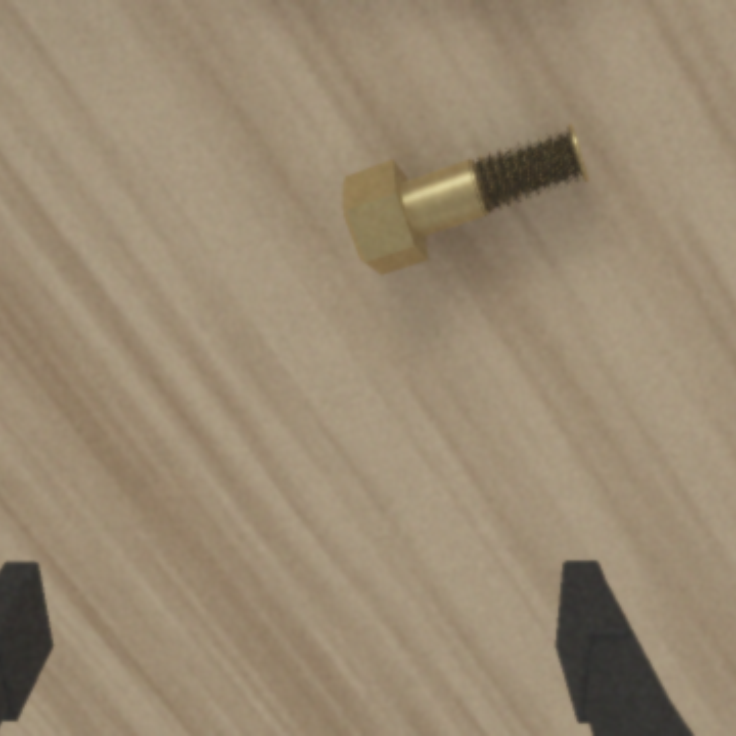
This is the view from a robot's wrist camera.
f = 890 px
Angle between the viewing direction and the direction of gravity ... 23°
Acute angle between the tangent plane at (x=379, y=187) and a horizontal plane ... 59°
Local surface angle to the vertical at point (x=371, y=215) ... 89°
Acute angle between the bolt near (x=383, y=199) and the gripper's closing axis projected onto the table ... 20°
